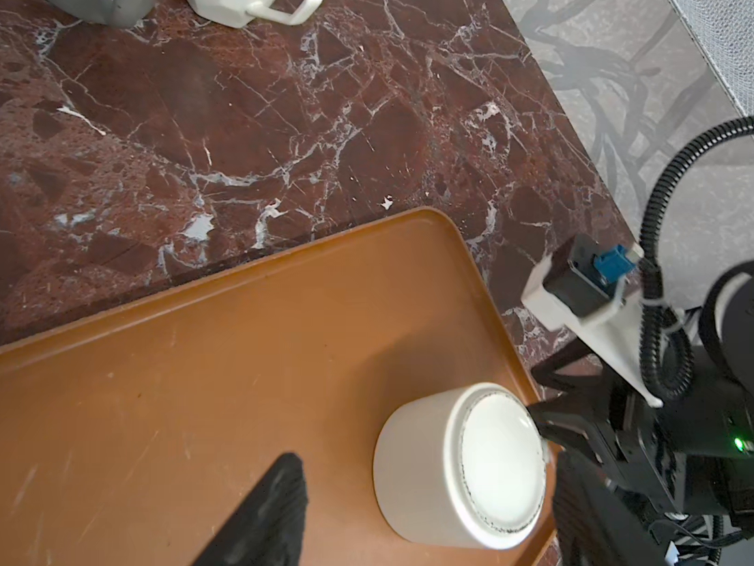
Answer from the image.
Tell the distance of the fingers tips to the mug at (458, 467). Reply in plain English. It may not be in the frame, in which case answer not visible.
Straight-line range from the fingertips to the mug at (458, 467): 17.9 cm.
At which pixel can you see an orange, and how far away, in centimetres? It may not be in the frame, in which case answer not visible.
not visible
